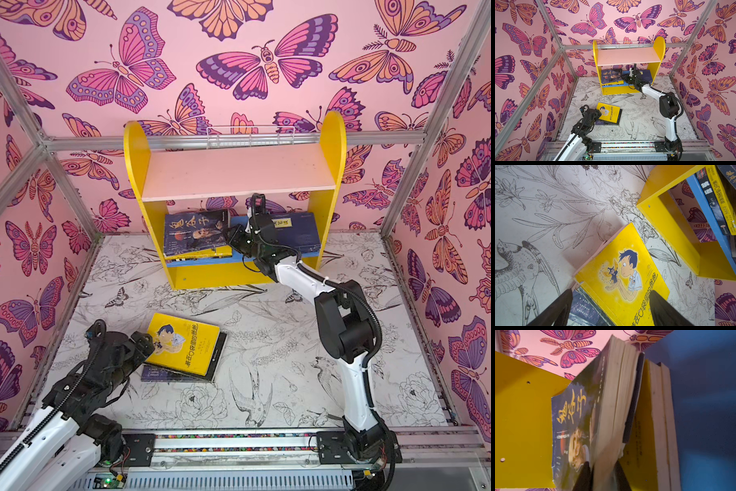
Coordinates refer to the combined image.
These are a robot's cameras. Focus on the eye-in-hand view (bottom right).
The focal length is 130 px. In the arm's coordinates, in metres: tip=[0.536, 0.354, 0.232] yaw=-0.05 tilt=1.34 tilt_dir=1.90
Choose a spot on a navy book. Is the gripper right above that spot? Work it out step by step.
Navy book: at (574, 425)
Spot straight below the gripper: (640, 474)
Offset right in the image ≈ -0.042 m
Offset up in the image ≈ 0.046 m
Image right, in the arm's axes = (cos(yaw), sin(yaw)) = (cos(-0.05), sin(-0.05)) = (0.999, -0.050)
Image up, in the arm's axes = (-sin(yaw), cos(yaw)) = (0.050, 0.999)
Move = offset right × image right + offset up × image up = -0.042 × (0.999, -0.050) + 0.046 × (0.050, 0.999) = (-0.040, 0.048) m
Goal = tip + move = (0.536, 0.354) + (-0.040, 0.048) = (0.496, 0.402) m
Length of the move = √((-0.040)² + 0.048²) = 0.062 m
Lined up (within 0.02 m)? 0.062 ≥ 0.02, so no
